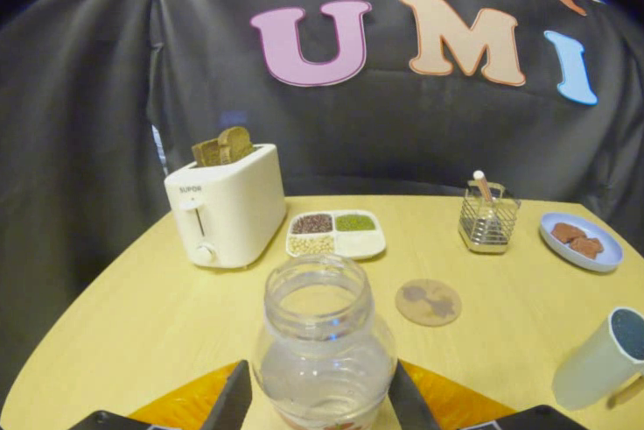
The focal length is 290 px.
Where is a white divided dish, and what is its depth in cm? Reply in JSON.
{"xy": [356, 244], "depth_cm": 40.8}
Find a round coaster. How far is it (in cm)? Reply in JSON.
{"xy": [430, 306], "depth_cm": 31.3}
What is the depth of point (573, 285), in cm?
32.6
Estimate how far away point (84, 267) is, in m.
0.58
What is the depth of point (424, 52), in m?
0.49
